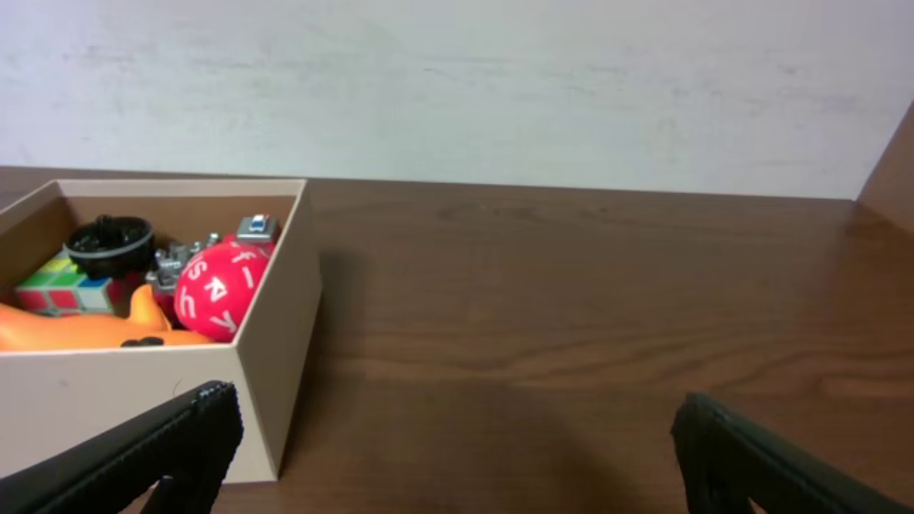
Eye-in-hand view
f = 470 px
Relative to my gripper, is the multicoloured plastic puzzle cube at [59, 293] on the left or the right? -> Left.
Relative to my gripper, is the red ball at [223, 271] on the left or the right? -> Left.
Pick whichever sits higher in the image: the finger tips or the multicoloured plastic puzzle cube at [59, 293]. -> The multicoloured plastic puzzle cube at [59, 293].
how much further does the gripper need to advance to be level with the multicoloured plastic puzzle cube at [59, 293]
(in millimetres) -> Around 193 millimetres.
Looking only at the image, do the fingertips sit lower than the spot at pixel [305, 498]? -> No.
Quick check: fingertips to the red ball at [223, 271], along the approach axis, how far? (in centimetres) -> Around 17.2 centimetres.
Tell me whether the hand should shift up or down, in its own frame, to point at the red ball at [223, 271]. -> Down.
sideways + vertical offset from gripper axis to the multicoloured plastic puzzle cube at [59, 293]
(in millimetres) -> 263 millimetres left / 78 millimetres down.
